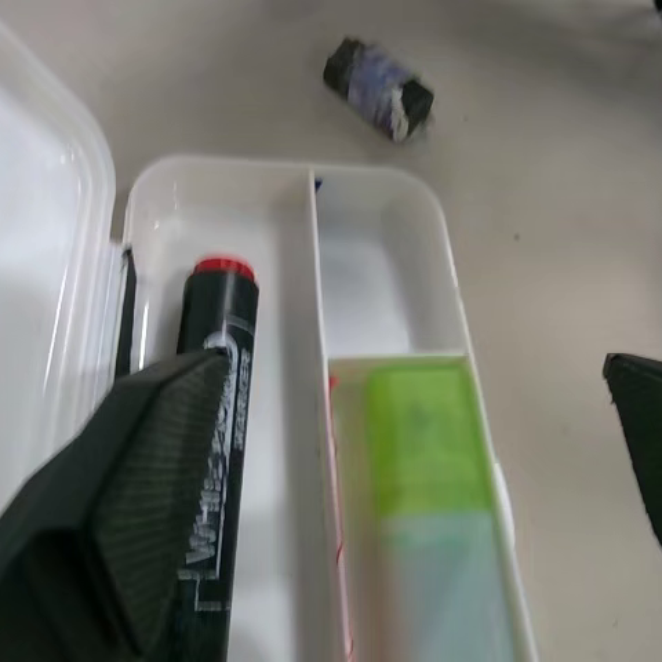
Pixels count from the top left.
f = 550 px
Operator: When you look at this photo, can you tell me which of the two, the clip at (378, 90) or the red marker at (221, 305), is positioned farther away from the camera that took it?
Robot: The clip.
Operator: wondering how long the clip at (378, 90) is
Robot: 42 millimetres.
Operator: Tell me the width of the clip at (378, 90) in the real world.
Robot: 22 millimetres.
